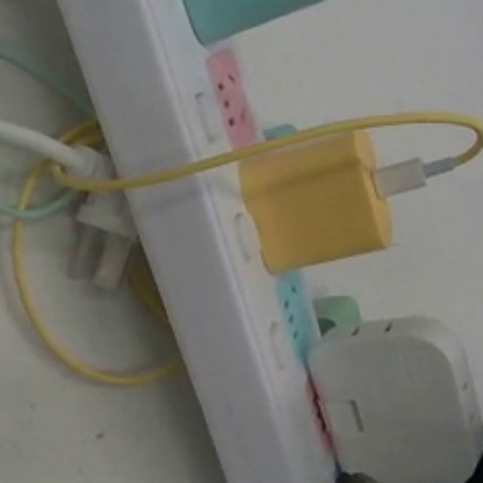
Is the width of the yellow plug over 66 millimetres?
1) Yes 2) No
2)
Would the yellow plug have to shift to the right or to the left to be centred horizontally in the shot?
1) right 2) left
2)
